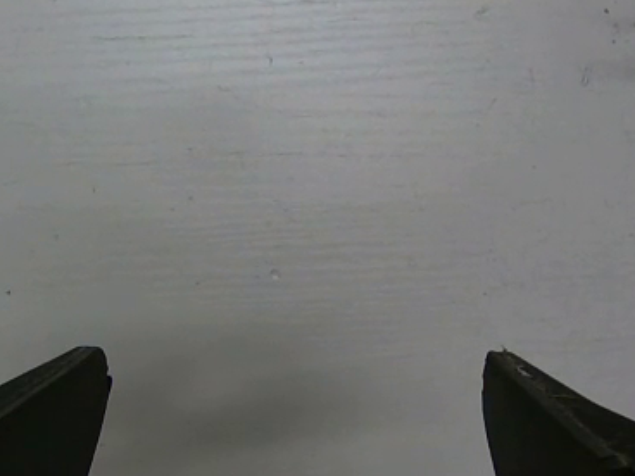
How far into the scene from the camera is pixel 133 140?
24.6cm

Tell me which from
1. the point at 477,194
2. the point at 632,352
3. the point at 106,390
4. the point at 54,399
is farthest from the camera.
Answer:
the point at 632,352

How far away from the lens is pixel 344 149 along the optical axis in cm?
25.9

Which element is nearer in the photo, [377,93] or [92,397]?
[92,397]

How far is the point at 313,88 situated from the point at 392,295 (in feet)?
0.28

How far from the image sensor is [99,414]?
144 millimetres

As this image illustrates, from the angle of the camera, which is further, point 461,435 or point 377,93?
point 461,435

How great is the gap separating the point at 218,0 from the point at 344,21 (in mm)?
45

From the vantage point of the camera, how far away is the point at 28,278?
0.814ft

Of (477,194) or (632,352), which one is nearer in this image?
(477,194)

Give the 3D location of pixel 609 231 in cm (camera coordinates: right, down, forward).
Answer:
(12.1, -0.2, 28.1)

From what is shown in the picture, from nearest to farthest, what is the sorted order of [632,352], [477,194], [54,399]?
[54,399] < [477,194] < [632,352]

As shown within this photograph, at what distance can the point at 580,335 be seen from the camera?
0.29 meters

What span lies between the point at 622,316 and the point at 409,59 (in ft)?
0.47

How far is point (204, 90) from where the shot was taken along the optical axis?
0.812ft

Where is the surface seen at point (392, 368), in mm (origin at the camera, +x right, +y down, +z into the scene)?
(31, 54, 276)

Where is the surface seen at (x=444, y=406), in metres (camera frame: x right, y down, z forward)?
(0.054, 0.071, 0.282)

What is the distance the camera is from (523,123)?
10.55 inches

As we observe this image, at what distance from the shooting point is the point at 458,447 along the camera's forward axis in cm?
28.6

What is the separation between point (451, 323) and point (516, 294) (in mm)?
30

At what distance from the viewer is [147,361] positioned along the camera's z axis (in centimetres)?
26.0

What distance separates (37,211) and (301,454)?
0.461 feet

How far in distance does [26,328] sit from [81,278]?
1.12 inches
